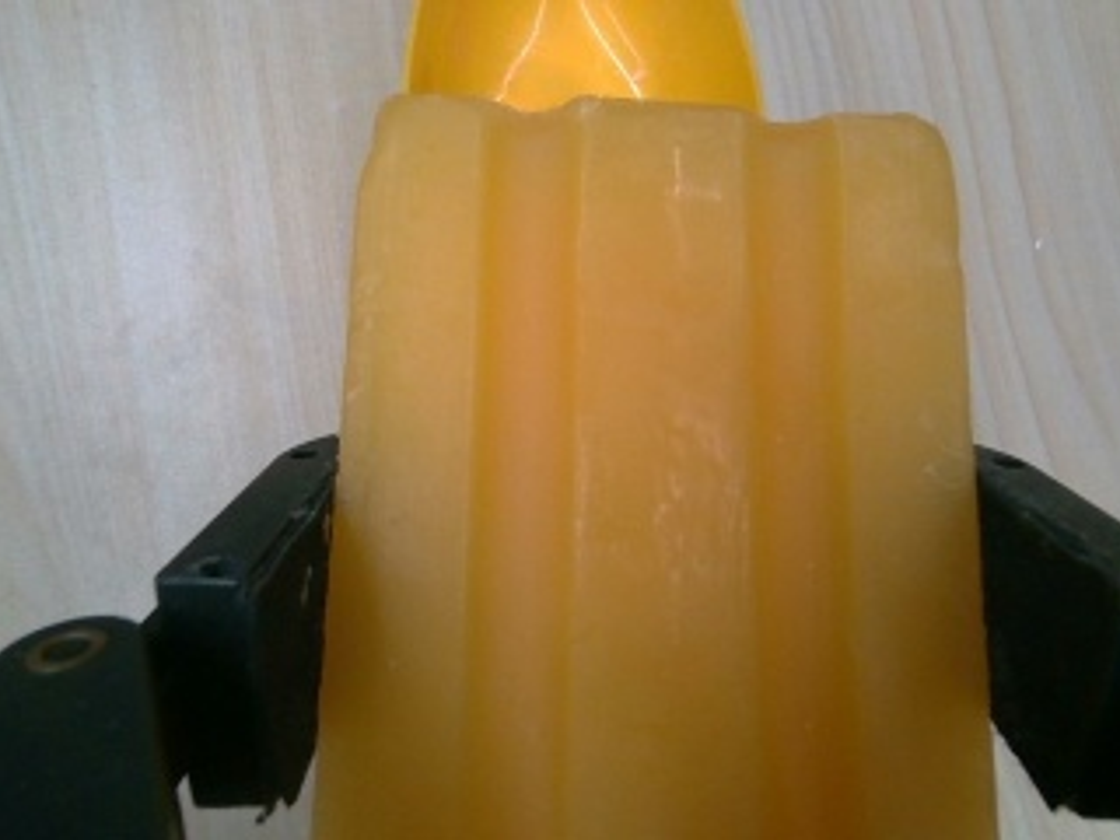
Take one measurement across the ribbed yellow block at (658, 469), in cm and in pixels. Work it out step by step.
True size ≈ 6.6 cm
Endpoints: (344, 469), (971, 469)
Apparent size = 971 - 344 = 627 px
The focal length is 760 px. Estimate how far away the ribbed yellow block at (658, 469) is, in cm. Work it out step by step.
Depth = focal length * true size / apparent size = 760 * 6.6 / 627 = 8.0 cm
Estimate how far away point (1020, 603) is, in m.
0.075
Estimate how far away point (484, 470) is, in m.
0.079
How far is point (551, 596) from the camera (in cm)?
7.6
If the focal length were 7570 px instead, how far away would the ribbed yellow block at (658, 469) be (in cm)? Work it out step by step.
Depth = focal length * true size / apparent size = 7570 * 6.6 / 627 = 79.7 cm
